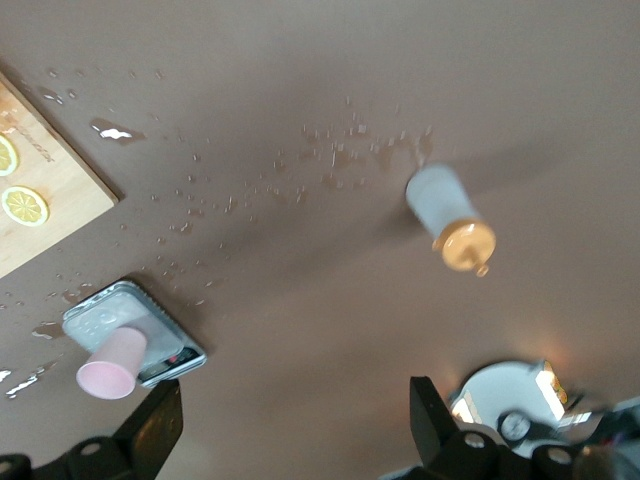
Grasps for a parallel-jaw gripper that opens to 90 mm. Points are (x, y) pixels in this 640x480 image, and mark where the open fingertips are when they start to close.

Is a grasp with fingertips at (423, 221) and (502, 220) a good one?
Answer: Yes

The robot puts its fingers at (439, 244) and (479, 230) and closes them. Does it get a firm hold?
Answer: No

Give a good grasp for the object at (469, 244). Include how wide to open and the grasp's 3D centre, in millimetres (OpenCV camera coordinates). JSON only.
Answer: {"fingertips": [[427, 252], [492, 216]], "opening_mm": 76, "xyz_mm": [148, -8, 418]}

